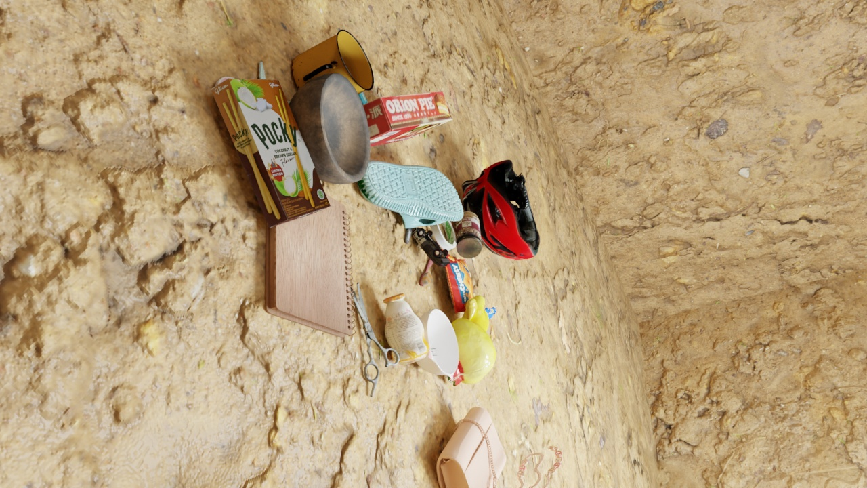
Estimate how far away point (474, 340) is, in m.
1.15
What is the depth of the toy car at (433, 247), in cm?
119.7
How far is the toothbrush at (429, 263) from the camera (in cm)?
123.9
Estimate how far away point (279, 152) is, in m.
0.80
